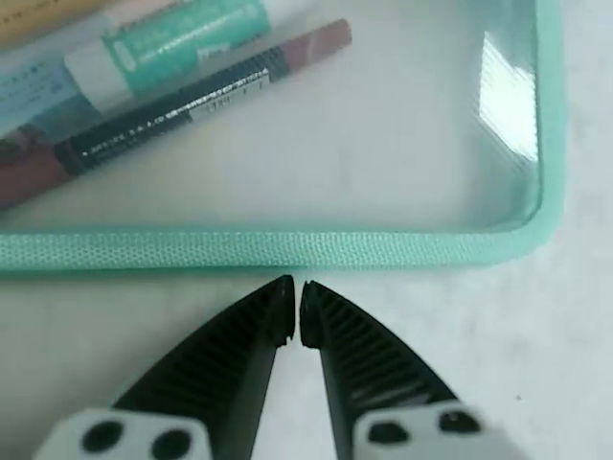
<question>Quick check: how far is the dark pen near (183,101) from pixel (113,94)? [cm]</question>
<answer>2.2</answer>
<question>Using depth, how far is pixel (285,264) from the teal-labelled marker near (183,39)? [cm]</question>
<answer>8.2</answer>
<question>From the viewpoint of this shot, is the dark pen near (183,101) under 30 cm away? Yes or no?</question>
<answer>yes</answer>
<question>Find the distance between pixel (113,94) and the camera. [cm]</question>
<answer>14.1</answer>
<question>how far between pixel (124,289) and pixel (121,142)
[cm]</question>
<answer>4.8</answer>
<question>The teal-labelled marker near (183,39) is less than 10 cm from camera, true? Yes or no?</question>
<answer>no</answer>
